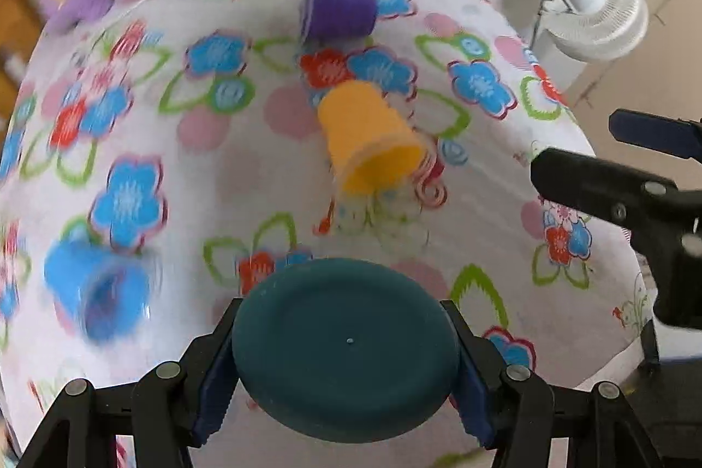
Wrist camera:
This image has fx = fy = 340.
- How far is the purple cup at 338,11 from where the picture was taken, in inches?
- About 11.1in
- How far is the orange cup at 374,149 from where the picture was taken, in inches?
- About 8.4in
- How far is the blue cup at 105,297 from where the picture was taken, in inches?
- About 8.6in
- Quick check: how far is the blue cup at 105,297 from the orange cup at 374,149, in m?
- About 0.241m
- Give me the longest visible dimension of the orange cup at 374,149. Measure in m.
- About 0.088m
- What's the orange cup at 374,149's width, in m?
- About 0.060m
